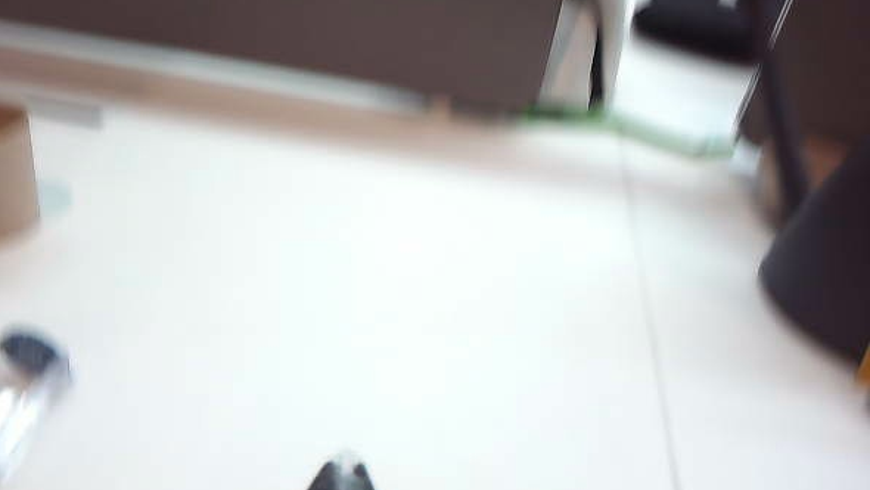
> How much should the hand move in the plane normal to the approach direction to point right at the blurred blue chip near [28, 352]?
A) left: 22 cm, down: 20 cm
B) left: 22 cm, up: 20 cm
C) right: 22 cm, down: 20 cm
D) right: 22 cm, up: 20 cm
A) left: 22 cm, down: 20 cm
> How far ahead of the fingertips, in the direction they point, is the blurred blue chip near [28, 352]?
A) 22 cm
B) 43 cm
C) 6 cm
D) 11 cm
A) 22 cm
